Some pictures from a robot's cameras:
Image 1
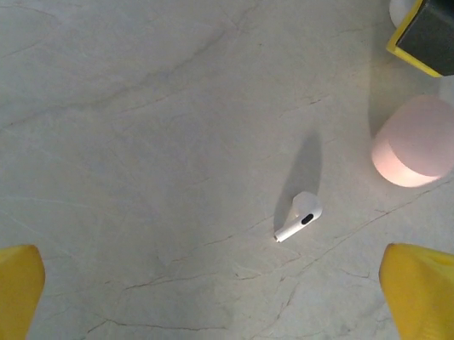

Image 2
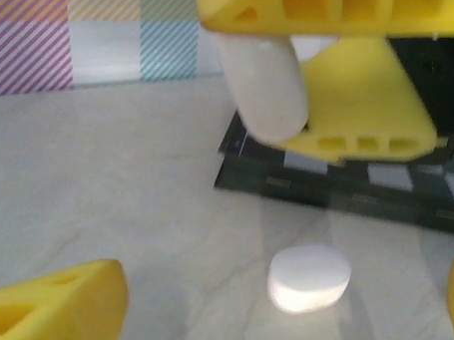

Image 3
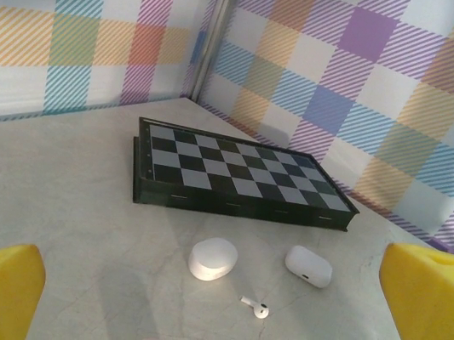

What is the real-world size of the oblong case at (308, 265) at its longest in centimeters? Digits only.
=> 5.9
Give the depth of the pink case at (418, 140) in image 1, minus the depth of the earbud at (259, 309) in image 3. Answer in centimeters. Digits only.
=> -15.3
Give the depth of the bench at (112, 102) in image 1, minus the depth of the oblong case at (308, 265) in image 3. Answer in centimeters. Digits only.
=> -21.6
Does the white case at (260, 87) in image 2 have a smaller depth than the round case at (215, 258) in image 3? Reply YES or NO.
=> YES
